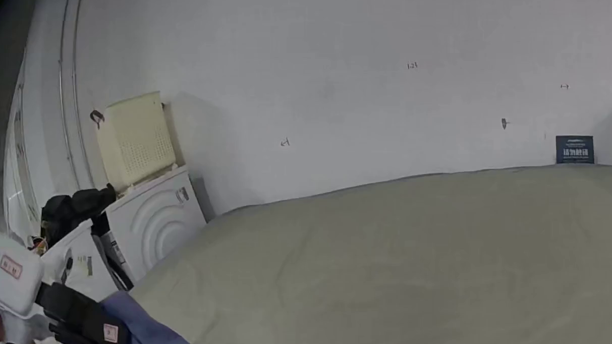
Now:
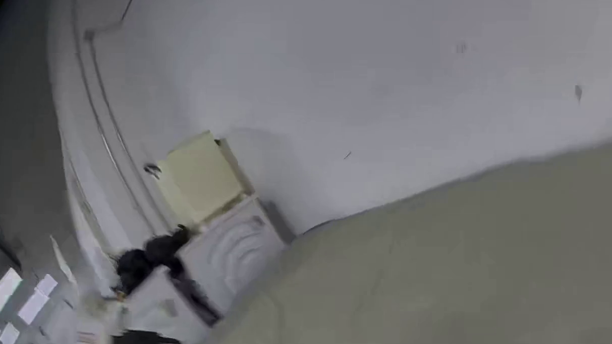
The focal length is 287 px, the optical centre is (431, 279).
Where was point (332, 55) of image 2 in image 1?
[296, 46]
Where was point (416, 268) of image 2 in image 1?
[339, 242]
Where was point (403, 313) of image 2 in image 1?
[325, 272]
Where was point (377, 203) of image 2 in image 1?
[301, 194]
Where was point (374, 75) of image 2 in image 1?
[328, 73]
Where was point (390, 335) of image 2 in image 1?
[313, 287]
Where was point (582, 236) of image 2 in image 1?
[486, 229]
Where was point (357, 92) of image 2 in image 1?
[308, 85]
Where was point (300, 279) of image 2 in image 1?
[222, 248]
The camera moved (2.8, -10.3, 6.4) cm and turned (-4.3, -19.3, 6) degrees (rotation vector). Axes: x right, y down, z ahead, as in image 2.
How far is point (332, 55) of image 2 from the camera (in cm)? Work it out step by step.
In image 1: (296, 46)
Lens distortion: too large to triangulate
Depth by eye ≈ 88.9 cm
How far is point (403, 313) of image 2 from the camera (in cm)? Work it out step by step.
In image 1: (325, 272)
Lens distortion: small
Without the rotation = (325, 272) rotated by (4.3, 19.3, -6) degrees = (425, 257)
Disparity in y = 257 − 313 = -56 px
Pixels from centre = 257 − 279 = -22 px
Depth = (focal length × move down − pixels from centre × move ahead) / disparity = (287 × (-10.3) − (-22) × 6.4) / (-56) = (-2956.1 − (-140.8)) / (-56) = -2815.3 / (-56) = 50.3 cm
